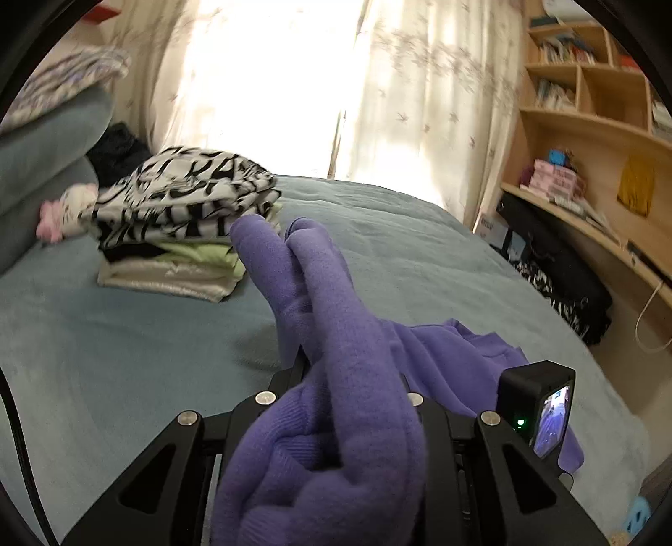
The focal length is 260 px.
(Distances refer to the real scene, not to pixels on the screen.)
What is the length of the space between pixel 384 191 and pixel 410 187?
0.648 feet

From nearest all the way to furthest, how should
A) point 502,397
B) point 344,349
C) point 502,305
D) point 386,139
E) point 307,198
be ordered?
point 344,349 → point 502,397 → point 502,305 → point 307,198 → point 386,139

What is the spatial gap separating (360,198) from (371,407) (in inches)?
38.17

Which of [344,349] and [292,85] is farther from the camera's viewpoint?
[292,85]

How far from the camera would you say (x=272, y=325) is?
1.107 feet

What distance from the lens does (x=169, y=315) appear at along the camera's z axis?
307 mm

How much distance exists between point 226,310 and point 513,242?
4.115ft

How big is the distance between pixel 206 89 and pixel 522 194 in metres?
1.595

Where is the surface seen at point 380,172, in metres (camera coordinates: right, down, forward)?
(0.235, -0.568, 1.205)

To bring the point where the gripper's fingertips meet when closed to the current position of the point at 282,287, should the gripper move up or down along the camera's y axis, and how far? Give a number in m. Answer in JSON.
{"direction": "up", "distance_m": 0.033}

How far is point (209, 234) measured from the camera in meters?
0.320

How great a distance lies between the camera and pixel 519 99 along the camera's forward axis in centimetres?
86.6

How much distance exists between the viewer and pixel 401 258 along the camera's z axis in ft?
1.931

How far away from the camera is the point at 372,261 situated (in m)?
0.548

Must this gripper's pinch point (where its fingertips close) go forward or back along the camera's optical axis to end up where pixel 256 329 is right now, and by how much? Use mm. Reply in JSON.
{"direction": "forward", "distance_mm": 193}

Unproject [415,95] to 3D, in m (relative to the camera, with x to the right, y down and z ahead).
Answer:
(0.394, -0.920, 0.966)

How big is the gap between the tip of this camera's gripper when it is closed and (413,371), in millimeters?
182

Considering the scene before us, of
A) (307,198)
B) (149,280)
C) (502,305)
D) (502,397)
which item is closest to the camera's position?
(502,397)

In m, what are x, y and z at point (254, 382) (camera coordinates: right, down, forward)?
(-0.085, 0.104, 0.254)

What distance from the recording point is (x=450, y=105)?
3.115 feet

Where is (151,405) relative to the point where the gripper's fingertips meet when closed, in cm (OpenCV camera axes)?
(-18.4, 8.6, 6.2)

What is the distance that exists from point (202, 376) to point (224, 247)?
0.584ft

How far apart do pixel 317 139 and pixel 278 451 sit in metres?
1.290

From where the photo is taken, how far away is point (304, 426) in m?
0.069

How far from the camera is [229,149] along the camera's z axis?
42.35 inches

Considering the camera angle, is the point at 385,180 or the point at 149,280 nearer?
the point at 149,280

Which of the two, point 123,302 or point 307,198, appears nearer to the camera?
point 123,302
